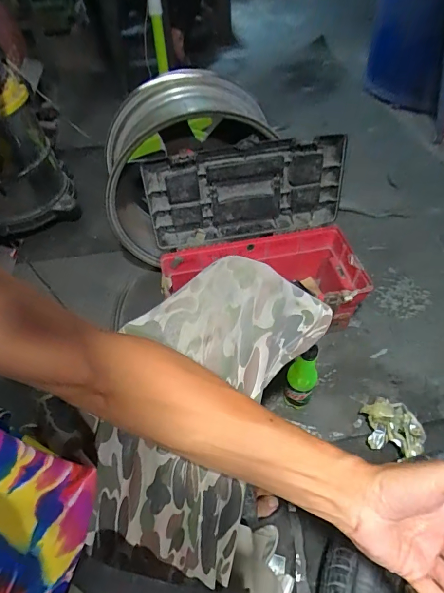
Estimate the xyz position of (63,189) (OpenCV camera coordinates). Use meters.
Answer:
(-0.492, -0.330, 1.142)

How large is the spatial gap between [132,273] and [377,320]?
0.657 meters

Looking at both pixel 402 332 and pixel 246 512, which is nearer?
pixel 246 512

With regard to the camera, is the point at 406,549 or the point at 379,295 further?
the point at 379,295

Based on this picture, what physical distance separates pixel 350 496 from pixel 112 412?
8.33 inches

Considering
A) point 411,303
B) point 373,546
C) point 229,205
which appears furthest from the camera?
point 411,303

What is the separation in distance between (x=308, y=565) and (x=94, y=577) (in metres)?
0.463

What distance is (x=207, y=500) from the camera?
0.352 meters

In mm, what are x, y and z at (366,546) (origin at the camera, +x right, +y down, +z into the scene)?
(118, 203, 299)

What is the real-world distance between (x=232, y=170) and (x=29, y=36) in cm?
190.2

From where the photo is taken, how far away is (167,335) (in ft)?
1.263

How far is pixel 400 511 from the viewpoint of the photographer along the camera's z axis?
0.964 feet

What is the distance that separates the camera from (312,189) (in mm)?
823

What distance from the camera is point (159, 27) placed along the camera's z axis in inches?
45.98

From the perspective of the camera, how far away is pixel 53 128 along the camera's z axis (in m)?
1.512

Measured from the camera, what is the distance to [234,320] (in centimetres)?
37.1

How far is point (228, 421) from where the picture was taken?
31.6 centimetres

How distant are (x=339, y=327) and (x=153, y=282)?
1.665 ft

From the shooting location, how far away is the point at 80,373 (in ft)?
0.949

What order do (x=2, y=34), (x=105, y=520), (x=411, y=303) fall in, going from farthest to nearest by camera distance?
(x=2, y=34), (x=411, y=303), (x=105, y=520)

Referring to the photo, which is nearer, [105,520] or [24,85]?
[105,520]

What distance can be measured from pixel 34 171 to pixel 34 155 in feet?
0.210

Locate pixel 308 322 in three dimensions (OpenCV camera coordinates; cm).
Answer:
(10.0, 2.9, 42.3)
